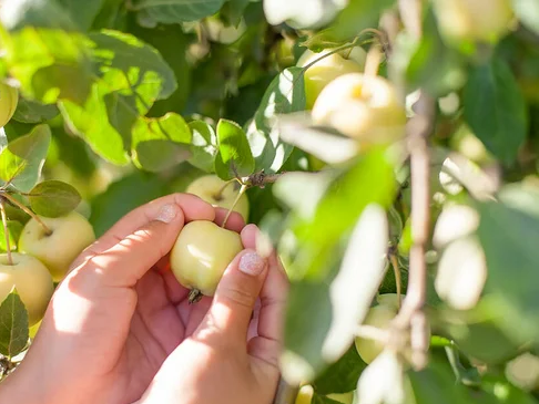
The ripe apple @ [362, 109]: how wide (cm)? That'd be about 4.9 cm.
What's the z-distance of the ripe apple @ [362, 109] from the camera (cm)? About 65.4 cm.
